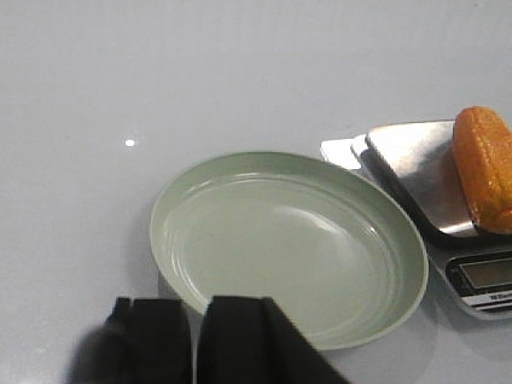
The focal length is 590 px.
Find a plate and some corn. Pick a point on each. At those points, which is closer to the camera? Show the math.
Plate: pixel (289, 228), depth ≈ 45.8 cm
Corn: pixel (499, 181), depth ≈ 41.0 cm
Comparison: 41.0 < 45.8
Closer to the camera: corn
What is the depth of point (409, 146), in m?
0.501
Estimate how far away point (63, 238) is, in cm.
44.0
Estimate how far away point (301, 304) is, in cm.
40.2
